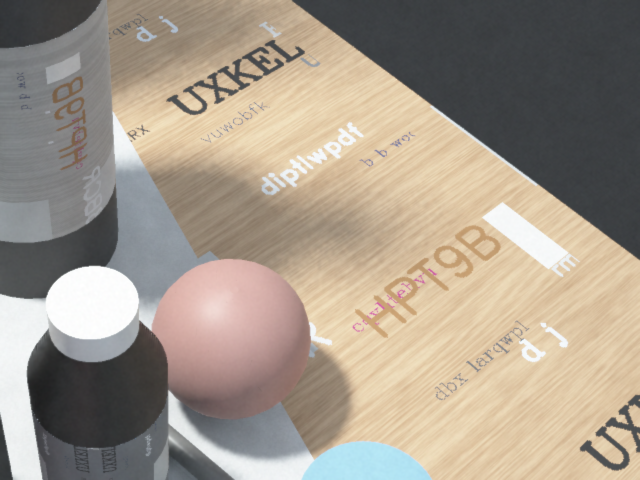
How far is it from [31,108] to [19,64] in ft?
0.075

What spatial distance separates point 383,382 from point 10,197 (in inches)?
7.13

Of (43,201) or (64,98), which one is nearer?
(64,98)

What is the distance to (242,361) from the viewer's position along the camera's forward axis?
1.608 feet

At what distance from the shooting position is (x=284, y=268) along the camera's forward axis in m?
0.595

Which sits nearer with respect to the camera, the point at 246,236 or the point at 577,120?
the point at 246,236

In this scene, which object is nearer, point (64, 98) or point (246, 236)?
point (64, 98)

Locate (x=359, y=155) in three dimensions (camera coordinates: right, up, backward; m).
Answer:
(0.020, 0.044, -0.648)

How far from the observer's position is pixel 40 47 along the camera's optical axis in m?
0.458

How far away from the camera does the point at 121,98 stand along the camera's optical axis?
65.9 cm

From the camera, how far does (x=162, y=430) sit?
45.6 cm

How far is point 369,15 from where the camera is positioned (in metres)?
1.987

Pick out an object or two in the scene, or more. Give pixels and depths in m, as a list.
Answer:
- bottle (99,383): 0.418 m

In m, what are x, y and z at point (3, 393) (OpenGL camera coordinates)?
(-0.135, -0.066, -0.534)

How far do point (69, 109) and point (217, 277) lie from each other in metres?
0.088

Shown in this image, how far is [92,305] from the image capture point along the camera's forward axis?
41.0 cm

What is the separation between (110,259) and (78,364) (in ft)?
0.573

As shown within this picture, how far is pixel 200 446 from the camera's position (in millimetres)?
526
